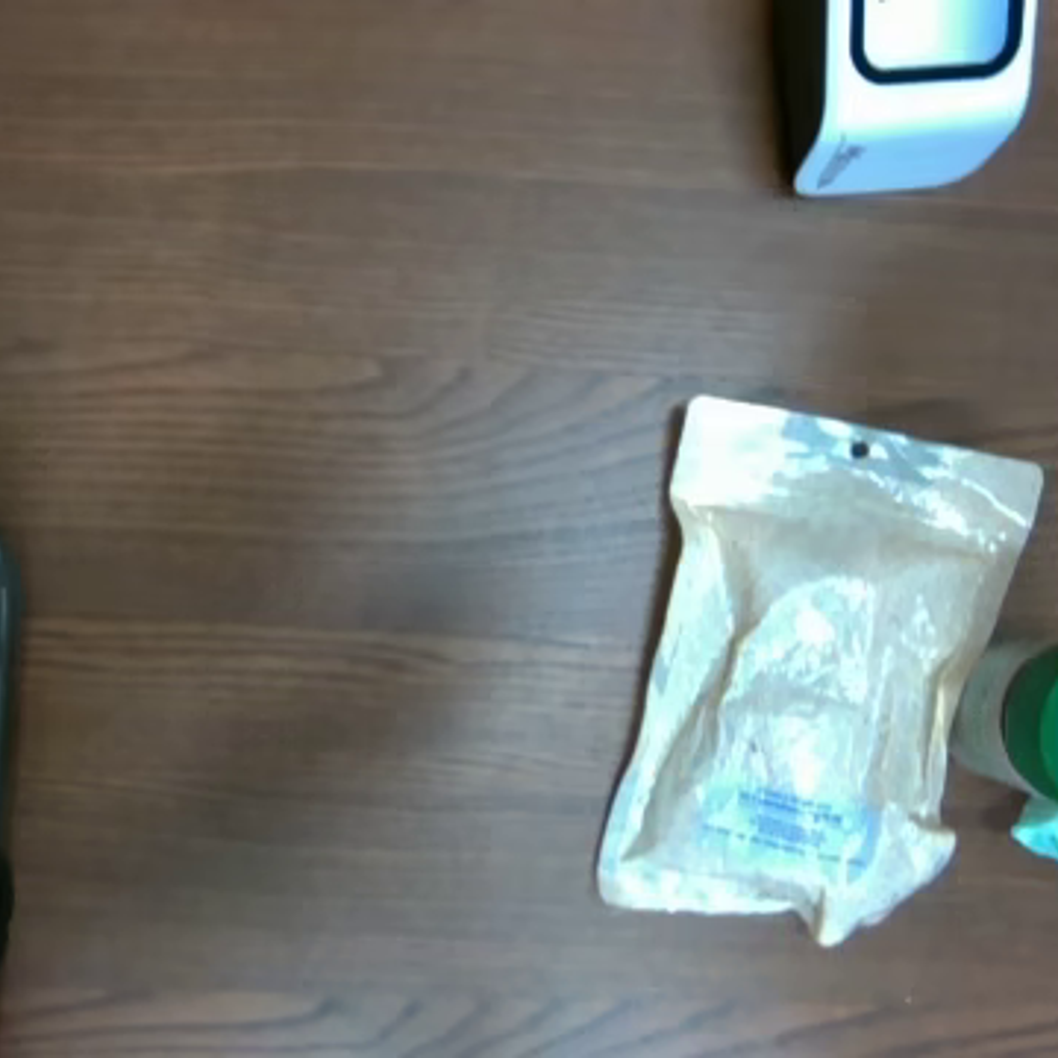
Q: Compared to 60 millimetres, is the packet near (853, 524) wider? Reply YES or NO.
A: YES
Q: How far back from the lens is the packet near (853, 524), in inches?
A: 16.5 inches
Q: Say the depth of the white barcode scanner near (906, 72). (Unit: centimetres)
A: 38.5 centimetres
